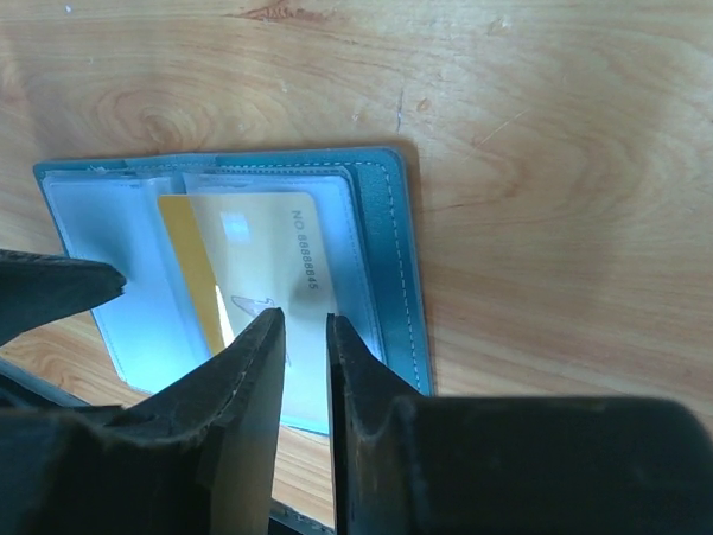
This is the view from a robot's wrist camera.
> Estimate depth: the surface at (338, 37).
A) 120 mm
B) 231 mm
A)
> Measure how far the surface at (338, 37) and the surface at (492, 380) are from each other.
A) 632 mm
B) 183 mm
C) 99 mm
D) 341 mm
C)
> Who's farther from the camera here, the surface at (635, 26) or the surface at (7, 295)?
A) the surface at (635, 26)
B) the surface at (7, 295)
B)
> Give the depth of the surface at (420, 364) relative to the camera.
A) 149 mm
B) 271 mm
A)
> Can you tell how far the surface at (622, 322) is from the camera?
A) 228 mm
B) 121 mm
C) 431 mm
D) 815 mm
B)
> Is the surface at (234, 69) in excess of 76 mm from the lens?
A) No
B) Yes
B)
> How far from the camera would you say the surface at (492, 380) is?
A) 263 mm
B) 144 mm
B)
